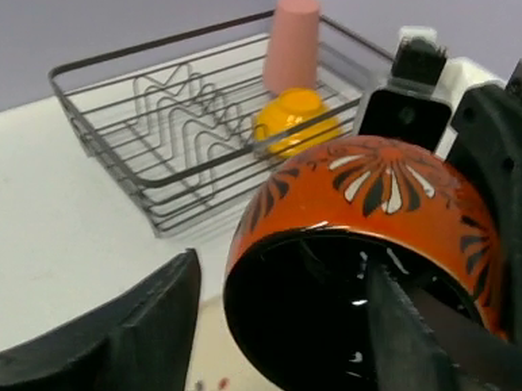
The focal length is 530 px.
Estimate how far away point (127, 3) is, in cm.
78.0
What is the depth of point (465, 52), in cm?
74.5
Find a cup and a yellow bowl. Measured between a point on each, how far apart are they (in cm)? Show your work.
Cup: at (292, 50), depth ~ 74.3 cm
Yellow bowl: at (295, 107), depth ~ 68.2 cm
Gap across the image ~ 9.1 cm
Depth gap = 74.3 - 68.2 = 6.1 cm
Total distance = sqrt(gap across the image**2 + depth gap**2) = sqrt(9.1**2 + 6.1**2) = 11.0 cm
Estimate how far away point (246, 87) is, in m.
0.846
